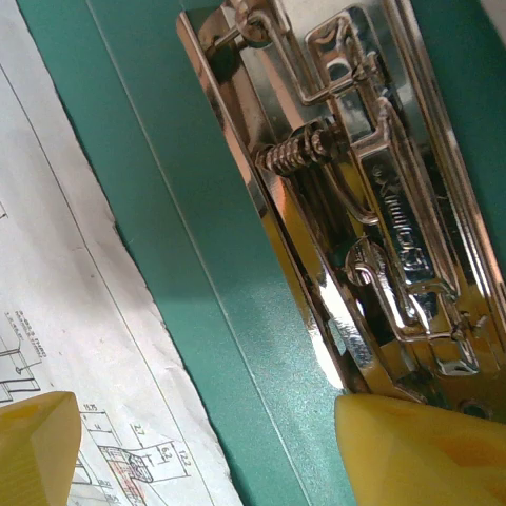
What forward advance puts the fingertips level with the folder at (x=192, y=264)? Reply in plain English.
The gripper's remaining advance to be level with the folder at (x=192, y=264) is 0.8in.
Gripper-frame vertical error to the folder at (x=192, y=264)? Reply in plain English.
In the gripper's own frame, the vertical correction needed to align with the folder at (x=192, y=264) is 1.0in up.
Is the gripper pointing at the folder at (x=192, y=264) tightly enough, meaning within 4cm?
yes
